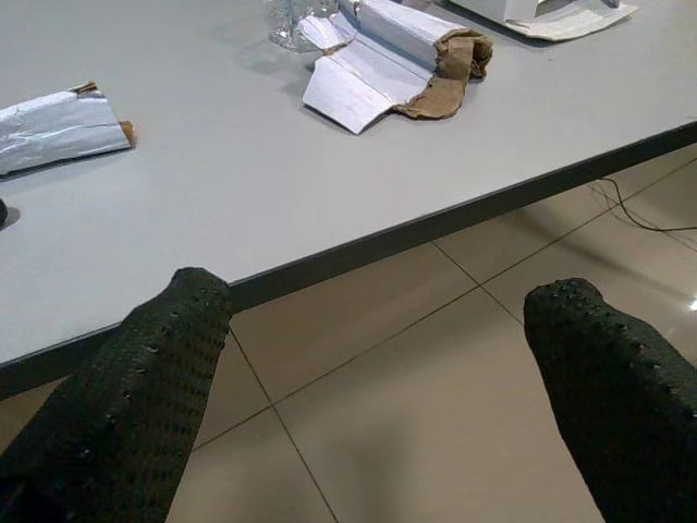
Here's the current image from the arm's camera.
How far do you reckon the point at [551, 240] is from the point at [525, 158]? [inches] about 41.4 inches
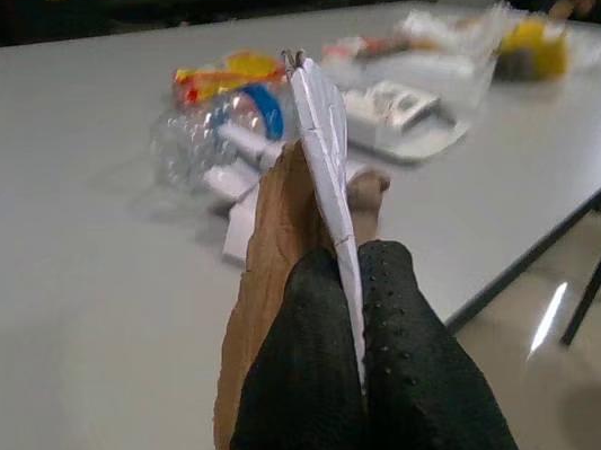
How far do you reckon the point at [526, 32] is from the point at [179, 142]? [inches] about 16.8 inches
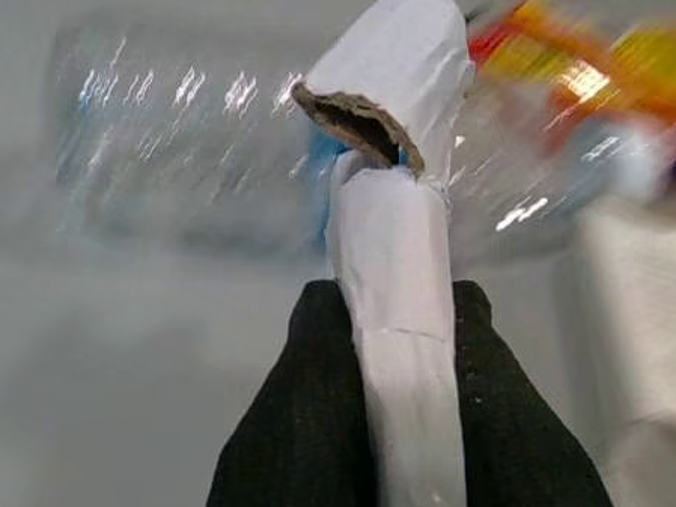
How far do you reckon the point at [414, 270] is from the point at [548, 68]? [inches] about 7.4 inches
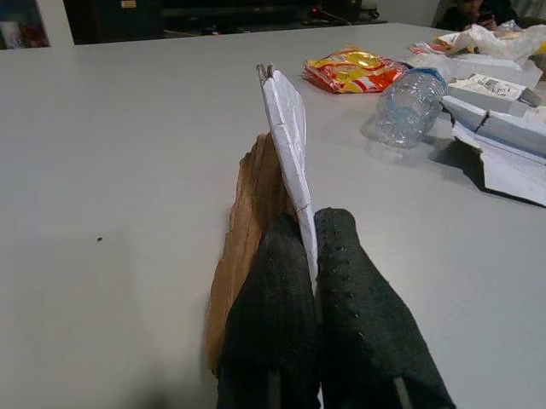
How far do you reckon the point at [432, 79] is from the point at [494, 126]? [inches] about 2.9 inches
